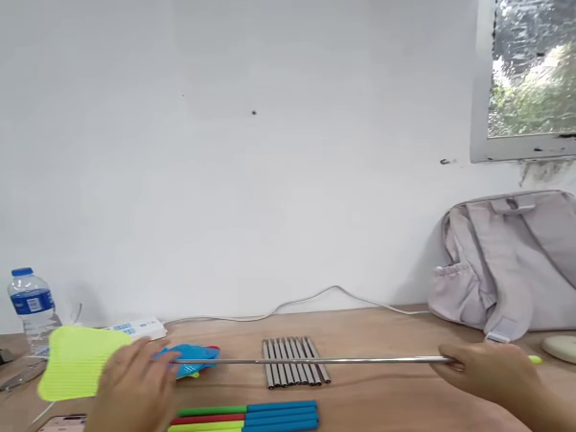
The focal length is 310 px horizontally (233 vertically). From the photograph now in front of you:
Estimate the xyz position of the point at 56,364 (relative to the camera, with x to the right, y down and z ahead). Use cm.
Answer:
(-27.2, 22.8, 30.9)

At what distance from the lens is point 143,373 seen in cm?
26.9

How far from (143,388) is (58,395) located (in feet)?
0.431

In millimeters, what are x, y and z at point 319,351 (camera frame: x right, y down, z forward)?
(59, 322, 510)

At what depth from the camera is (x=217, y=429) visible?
0.310 m

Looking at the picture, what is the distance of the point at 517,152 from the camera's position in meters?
0.821

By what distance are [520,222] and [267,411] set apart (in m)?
0.701

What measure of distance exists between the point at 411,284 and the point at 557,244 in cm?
29.1

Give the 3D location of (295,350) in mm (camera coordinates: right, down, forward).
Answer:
(14, 323, 513)

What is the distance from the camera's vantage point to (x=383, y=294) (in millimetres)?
726

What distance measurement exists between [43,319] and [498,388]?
0.774 metres

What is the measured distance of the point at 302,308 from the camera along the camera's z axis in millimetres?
714

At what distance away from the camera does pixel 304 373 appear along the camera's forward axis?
0.435 m

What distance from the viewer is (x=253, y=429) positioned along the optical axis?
0.311 meters

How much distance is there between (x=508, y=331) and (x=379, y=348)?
217 millimetres

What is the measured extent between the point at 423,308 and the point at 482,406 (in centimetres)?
35.4

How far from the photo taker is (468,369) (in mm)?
308

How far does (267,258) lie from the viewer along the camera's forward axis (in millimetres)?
698
